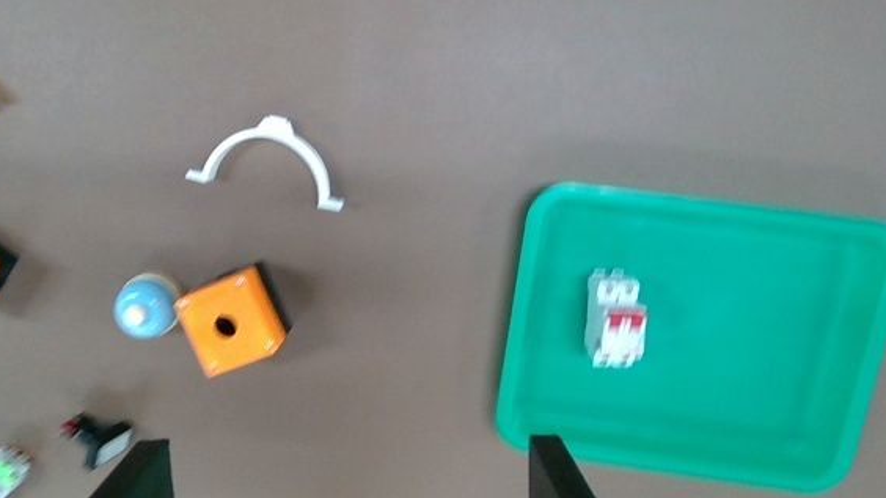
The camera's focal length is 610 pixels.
Relative to the jaws, the side-to-side position of the circuit breaker is 8 inches right.
To be level with the circuit breaker, the gripper must still advance 14 inches.
